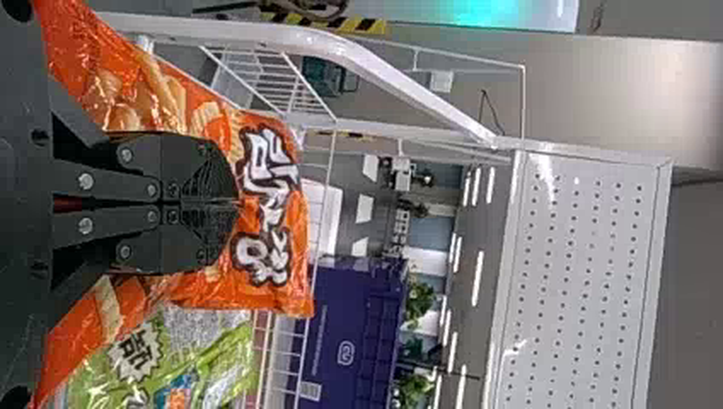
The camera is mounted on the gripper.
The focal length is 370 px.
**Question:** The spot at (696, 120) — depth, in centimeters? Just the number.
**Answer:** 187.4

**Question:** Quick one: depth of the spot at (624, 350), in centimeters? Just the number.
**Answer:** 46.9

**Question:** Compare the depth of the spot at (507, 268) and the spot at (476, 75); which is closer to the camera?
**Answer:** spot at (507, 268)

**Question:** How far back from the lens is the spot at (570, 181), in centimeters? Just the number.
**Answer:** 47.9

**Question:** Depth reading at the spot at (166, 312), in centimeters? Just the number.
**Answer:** 29.2

